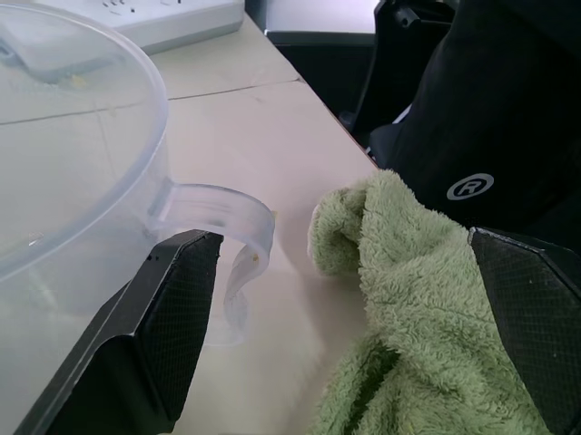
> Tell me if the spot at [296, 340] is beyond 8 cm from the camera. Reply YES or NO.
YES
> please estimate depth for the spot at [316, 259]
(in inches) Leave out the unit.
6.6
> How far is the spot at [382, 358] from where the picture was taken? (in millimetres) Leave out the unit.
146
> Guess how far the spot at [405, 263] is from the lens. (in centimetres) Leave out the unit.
13.5
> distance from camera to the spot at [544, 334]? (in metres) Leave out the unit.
0.069
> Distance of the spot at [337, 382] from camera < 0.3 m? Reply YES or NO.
YES
